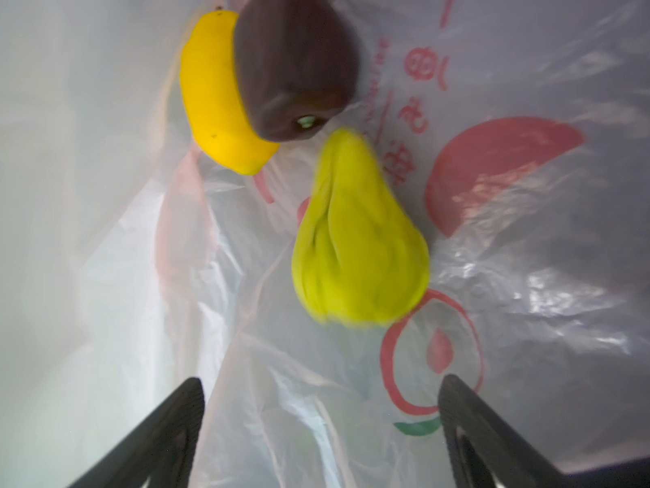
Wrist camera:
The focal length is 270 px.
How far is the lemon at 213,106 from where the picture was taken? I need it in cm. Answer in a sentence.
The range from the camera to the lemon at 213,106 is 15.4 centimeters.
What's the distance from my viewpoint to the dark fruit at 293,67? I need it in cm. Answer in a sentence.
From where the picture was taken, the dark fruit at 293,67 is about 11.5 centimeters away.
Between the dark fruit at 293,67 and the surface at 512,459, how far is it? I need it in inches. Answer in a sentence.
Taking depth into account, the surface at 512,459 and the dark fruit at 293,67 are 5.5 inches apart.
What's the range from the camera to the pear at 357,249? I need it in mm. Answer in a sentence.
The pear at 357,249 lies at roughly 115 millimeters from the camera.
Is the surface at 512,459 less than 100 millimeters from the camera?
yes
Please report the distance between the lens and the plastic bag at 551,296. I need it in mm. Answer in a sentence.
The plastic bag at 551,296 sits 110 millimeters from the camera.
